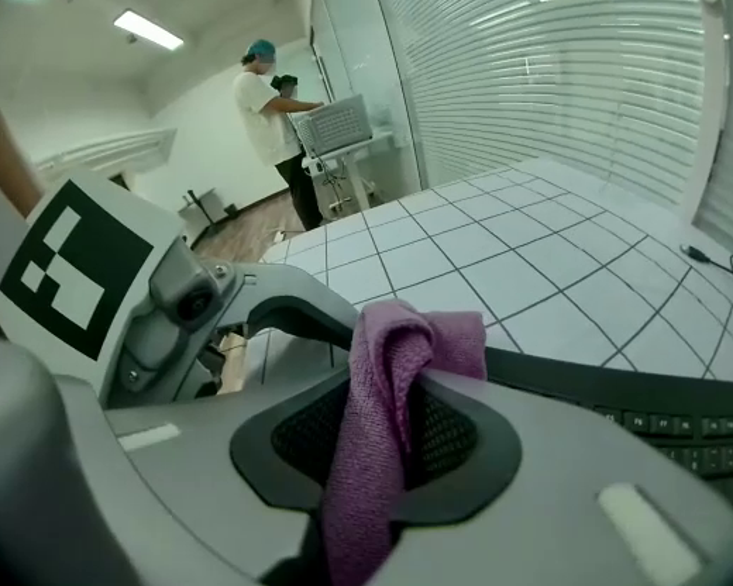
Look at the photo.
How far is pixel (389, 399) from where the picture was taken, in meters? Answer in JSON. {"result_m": 0.090}
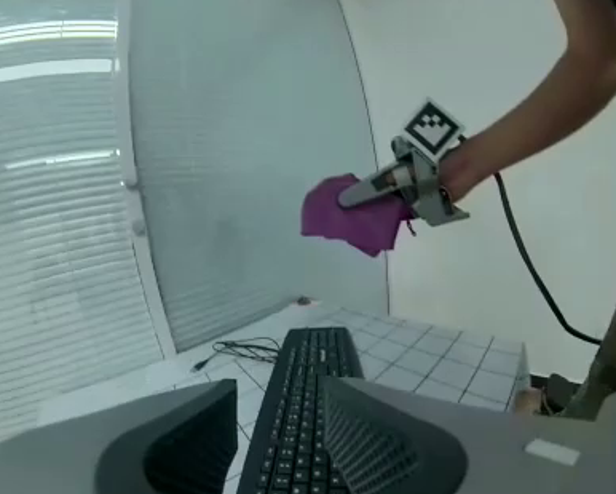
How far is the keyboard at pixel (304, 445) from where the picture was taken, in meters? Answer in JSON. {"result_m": 0.231}
